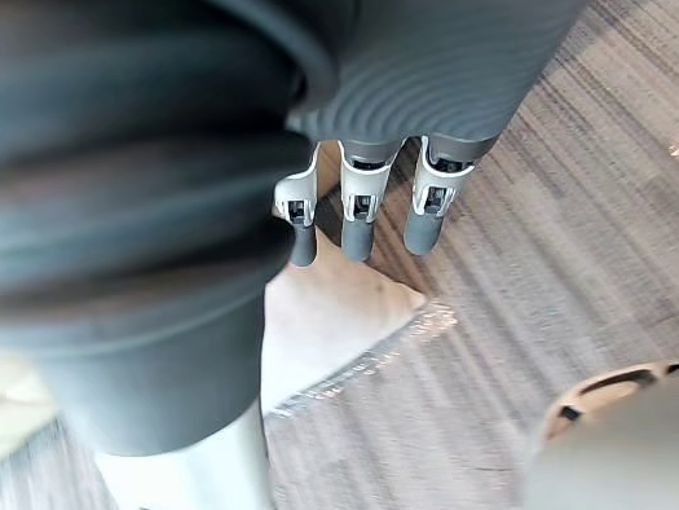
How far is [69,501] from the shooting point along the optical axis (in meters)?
0.964

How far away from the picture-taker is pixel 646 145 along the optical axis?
1.713 ft

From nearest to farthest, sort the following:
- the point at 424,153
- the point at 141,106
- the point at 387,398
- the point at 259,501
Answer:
the point at 141,106 → the point at 259,501 → the point at 424,153 → the point at 387,398

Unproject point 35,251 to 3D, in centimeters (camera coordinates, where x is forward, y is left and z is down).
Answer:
(4.6, 3.6, 0.0)

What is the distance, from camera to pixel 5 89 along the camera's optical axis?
0.129ft

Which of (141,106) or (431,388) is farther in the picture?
(431,388)

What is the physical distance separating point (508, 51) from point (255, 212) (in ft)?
0.191

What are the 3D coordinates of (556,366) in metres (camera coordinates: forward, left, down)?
(0.513, -0.286, 0.148)

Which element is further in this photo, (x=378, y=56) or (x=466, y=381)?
(x=466, y=381)

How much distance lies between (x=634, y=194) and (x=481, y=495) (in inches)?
17.54

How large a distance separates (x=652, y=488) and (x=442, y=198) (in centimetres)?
11.9

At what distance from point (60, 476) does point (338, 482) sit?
88.0 centimetres

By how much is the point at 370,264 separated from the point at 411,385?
0.208 m

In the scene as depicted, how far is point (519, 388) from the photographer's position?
528mm

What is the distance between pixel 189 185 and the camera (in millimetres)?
51

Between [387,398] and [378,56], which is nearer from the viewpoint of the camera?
[378,56]

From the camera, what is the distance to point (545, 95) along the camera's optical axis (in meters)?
0.591

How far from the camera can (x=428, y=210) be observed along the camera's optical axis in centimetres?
15.8

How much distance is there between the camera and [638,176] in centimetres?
51.7

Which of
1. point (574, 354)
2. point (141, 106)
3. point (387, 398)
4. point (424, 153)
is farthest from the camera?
point (387, 398)

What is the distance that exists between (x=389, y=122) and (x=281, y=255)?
42 millimetres

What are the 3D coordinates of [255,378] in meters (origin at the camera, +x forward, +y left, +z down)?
(0.069, 0.015, 0.022)

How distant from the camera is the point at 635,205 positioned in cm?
51.2
